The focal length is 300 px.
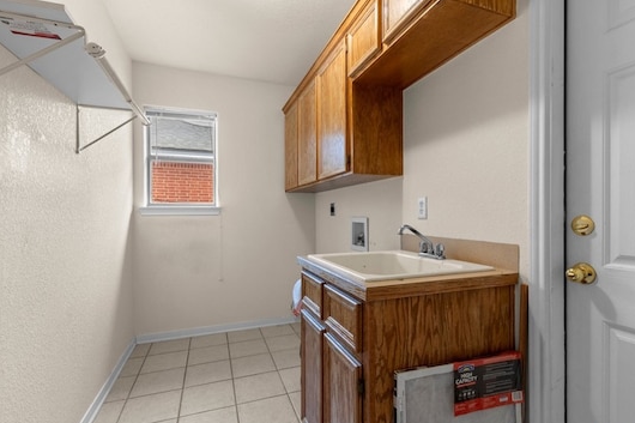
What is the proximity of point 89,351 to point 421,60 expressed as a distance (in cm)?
243

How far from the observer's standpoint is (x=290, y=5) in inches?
81.8

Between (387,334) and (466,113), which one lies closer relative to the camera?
(387,334)

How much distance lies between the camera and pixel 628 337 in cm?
90

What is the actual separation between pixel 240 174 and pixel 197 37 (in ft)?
4.09

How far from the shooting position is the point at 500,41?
1.23 m

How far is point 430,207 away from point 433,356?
2.66ft

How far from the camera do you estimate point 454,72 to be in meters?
1.46

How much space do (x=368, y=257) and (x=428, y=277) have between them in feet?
2.09

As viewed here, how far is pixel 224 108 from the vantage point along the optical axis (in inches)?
124

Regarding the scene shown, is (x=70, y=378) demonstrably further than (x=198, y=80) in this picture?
No

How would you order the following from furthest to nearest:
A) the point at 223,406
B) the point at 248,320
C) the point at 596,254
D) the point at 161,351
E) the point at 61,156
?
the point at 248,320 > the point at 161,351 > the point at 223,406 > the point at 61,156 > the point at 596,254

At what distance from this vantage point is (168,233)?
2.97 m

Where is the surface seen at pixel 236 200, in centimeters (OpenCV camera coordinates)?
(-84, -11, 318)

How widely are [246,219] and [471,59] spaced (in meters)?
2.48

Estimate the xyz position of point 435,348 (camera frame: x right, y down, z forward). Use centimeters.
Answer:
(41, 48, 104)

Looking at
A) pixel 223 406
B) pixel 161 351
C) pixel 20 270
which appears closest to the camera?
pixel 20 270

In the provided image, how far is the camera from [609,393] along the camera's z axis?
0.94 m

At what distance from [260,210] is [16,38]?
232 centimetres

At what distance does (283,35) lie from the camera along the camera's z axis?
243 cm

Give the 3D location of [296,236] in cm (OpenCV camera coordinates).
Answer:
(-23, 29, 339)

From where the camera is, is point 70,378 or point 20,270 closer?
point 20,270

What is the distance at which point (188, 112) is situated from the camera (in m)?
3.07
